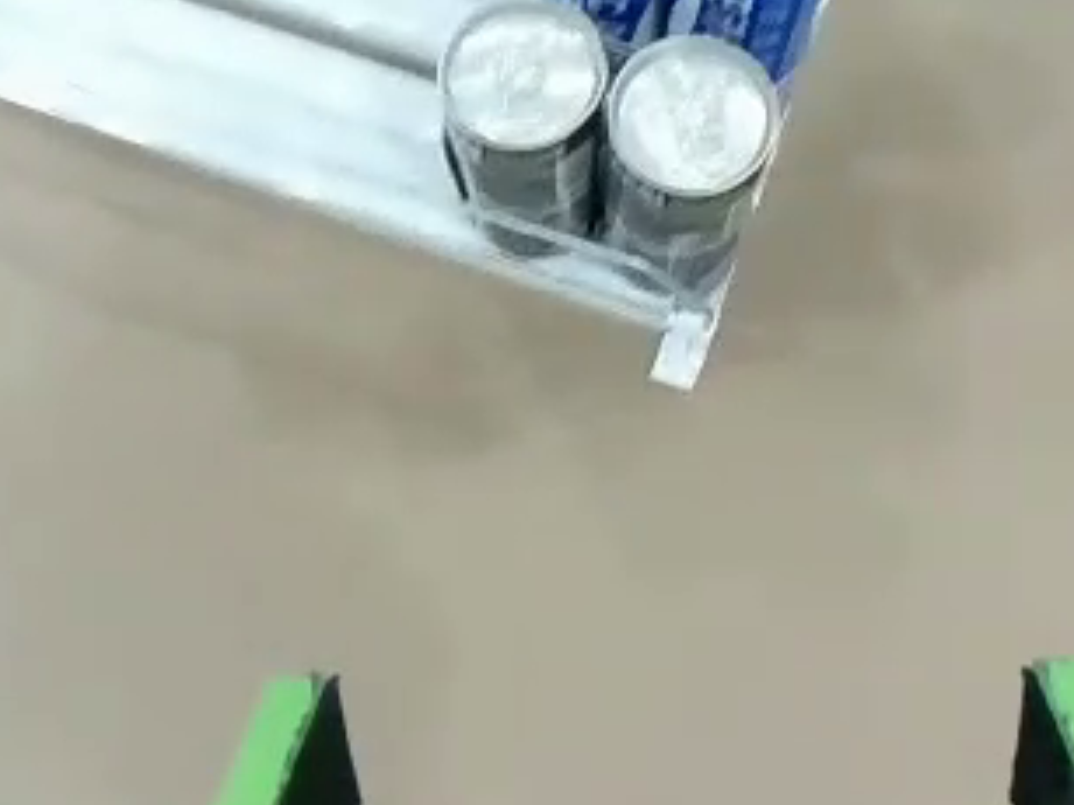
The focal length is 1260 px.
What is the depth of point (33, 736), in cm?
42.4
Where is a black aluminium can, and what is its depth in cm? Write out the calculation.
Location: (523, 64)
Edges: (446, 127), (599, 127)
Size in pixels = 599 - 446 = 153 px
Real size: about 4.7 cm
Depth = focal length * real size / size in pixels = 1260 * 4.7 / 153 = 38.7 cm
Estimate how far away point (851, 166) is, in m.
0.518
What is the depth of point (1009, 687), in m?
0.464
